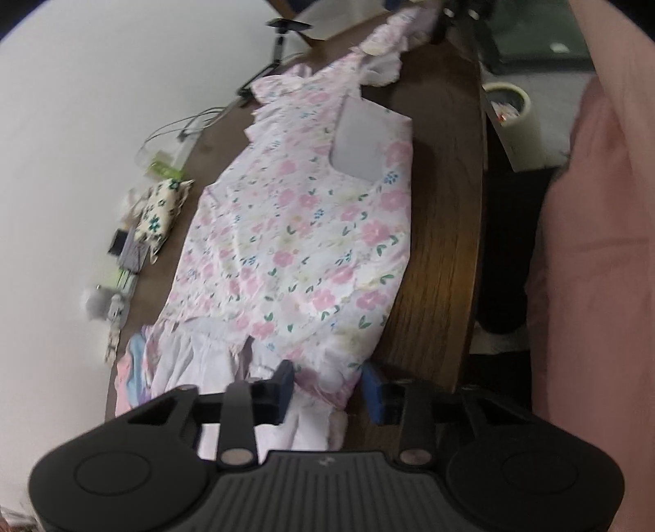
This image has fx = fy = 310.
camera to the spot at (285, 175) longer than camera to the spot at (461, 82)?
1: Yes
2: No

1

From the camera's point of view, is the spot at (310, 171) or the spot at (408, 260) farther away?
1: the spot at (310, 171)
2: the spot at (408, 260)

1

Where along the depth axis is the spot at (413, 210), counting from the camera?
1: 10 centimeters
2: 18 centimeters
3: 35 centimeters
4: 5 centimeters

2

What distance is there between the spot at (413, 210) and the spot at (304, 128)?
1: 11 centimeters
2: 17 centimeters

2

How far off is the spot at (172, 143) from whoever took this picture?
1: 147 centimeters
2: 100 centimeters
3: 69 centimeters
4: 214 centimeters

3

